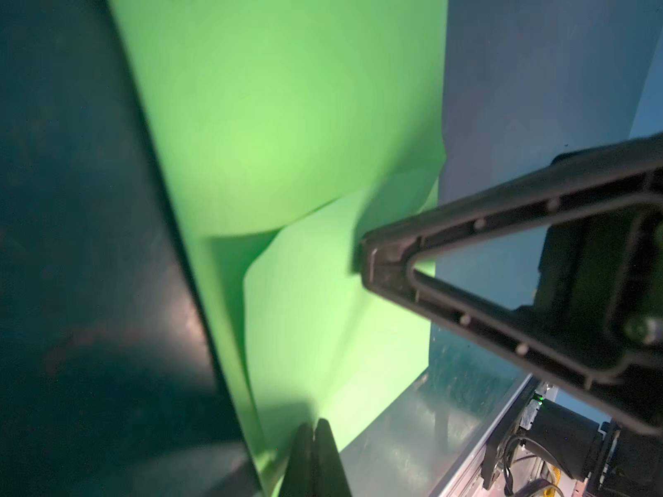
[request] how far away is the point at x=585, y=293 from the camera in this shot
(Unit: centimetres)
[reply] Roughly 7.9 centimetres.
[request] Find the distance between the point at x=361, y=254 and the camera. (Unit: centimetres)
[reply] I'd say 8.8 centimetres.
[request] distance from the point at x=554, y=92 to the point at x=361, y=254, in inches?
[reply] Roughly 6.8 inches.
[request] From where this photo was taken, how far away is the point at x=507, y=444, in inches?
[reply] 12.1 inches, roughly.
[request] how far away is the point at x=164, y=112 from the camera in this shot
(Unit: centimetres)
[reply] That's 4.8 centimetres.
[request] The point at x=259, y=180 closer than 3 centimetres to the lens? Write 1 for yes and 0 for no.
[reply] 0
